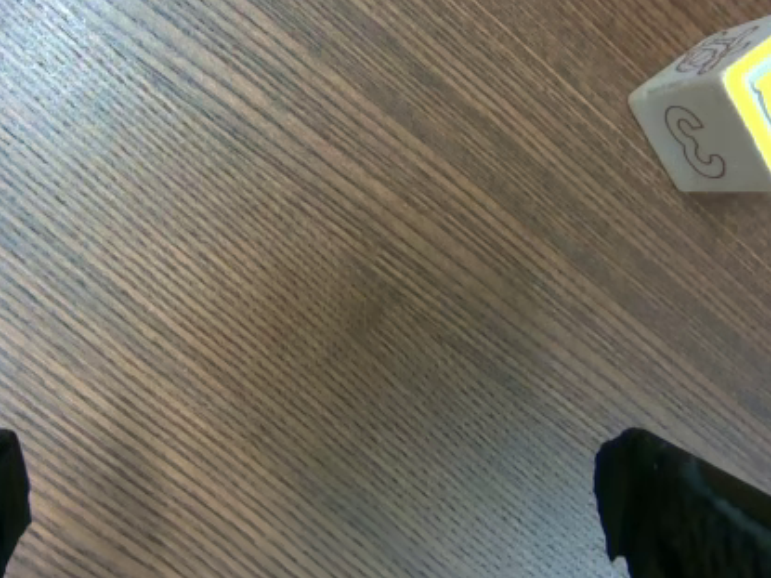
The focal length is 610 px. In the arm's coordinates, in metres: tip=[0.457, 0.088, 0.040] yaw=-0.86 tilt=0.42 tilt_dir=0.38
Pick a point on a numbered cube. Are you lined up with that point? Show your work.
Numbered cube: at (760, 101)
Going straight down, the gripper lands at: (288, 373)
Gap right in the image: about 0.097 m
Gap up in the image: about 0.064 m
Image right, in the arm's axes = (cos(yaw), sin(yaw)) = (cos(-0.86), sin(-0.86)) = (0.652, -0.758)
Image up, in the arm's axes = (-sin(yaw), cos(yaw)) = (0.758, 0.652)
Move = gap right * image right + gap up * image up = 0.097 * (0.652, -0.758) + 0.064 * (0.758, 0.652) = (0.112, -0.032) m
Target = tip + move = (0.457, 0.088) + (0.112, -0.032) = (0.569, 0.056) m
Length of the move = sqrt(0.112^2 + (-0.032)^2) = 0.116 m
Lined up (within 0.02 m)? 0.116 >= 0.02, so no
